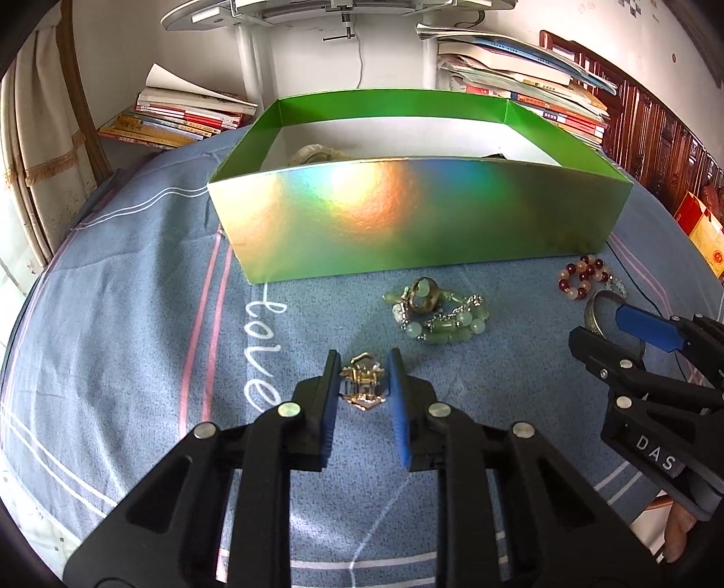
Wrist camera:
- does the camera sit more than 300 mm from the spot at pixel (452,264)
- No.
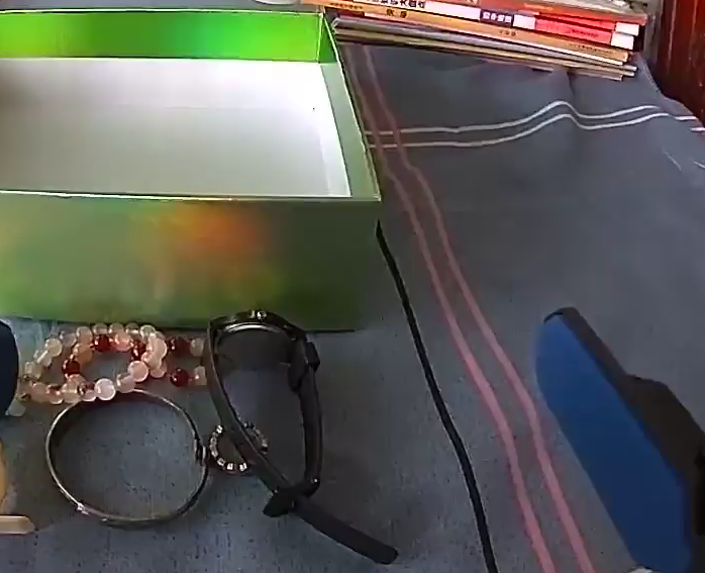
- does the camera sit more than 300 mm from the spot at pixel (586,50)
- Yes.
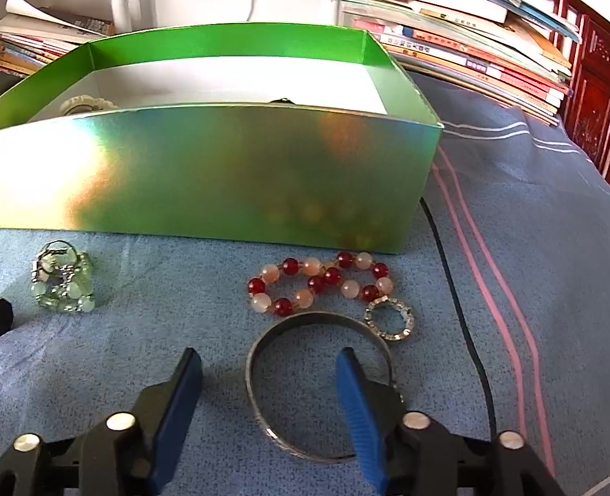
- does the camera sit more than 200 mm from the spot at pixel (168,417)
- No.
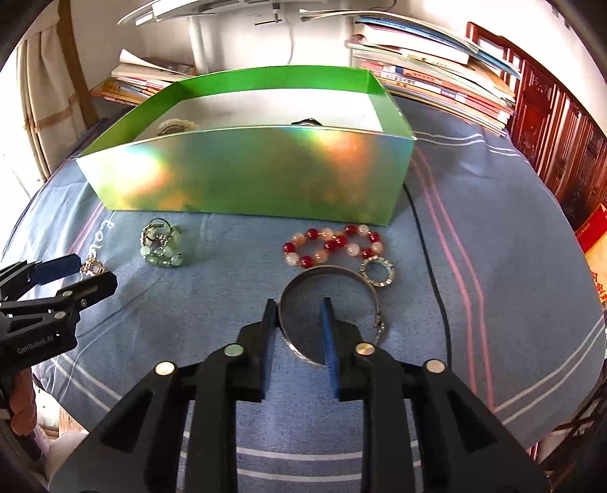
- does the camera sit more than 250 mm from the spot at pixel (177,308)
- No.
